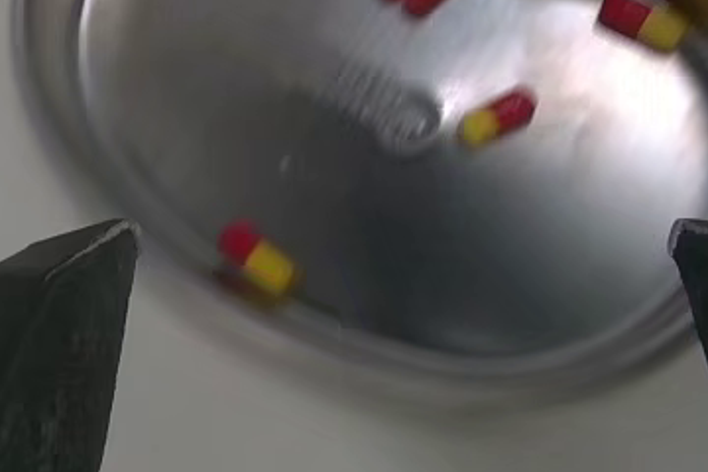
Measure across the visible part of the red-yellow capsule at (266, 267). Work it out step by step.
Real span ~ 2.2 cm
Edges: (224, 229), (289, 289)
Apparent span = sqrt((289 - 224)**2 + (289 - 229)**2) = 88 px
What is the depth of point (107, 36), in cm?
20.8
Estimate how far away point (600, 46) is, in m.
0.176
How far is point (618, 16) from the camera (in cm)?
17.2
